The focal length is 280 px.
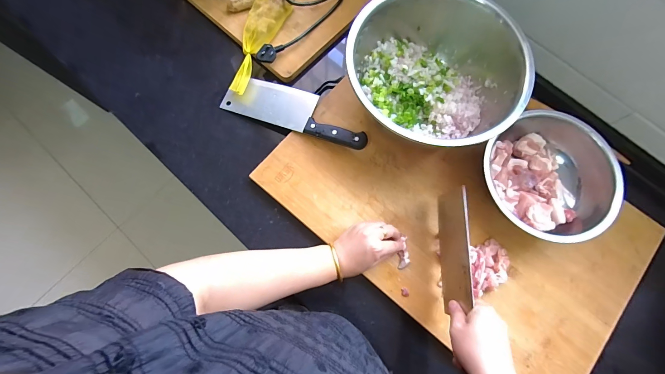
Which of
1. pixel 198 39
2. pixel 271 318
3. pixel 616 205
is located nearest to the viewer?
pixel 271 318

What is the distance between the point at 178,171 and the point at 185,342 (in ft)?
1.291

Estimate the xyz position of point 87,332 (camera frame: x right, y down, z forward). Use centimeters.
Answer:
(-14.1, 8.3, 16.3)

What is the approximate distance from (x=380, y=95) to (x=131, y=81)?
1.524ft

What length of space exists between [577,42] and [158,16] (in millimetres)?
772

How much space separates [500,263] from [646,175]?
344 mm

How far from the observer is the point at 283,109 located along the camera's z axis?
0.518 metres

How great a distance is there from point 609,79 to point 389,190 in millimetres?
388

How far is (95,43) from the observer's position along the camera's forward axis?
21.53 inches

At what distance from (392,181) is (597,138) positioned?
31.6 cm

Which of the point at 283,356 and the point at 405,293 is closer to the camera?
the point at 283,356

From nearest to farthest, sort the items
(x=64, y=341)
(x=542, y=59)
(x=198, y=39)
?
(x=64, y=341)
(x=542, y=59)
(x=198, y=39)

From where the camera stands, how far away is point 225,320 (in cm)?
21.3

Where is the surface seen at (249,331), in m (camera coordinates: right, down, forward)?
(-0.061, 0.107, 0.210)

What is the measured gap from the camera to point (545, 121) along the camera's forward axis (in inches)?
20.85

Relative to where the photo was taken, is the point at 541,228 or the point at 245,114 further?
the point at 245,114

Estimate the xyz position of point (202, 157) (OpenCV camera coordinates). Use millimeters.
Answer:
(-235, -53, 513)

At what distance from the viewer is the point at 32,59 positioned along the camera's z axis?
1.035 meters

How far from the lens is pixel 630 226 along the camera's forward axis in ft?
1.528

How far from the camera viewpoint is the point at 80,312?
18.0 centimetres

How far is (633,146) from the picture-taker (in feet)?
1.648

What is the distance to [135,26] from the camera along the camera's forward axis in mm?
589

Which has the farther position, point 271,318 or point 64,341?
point 271,318
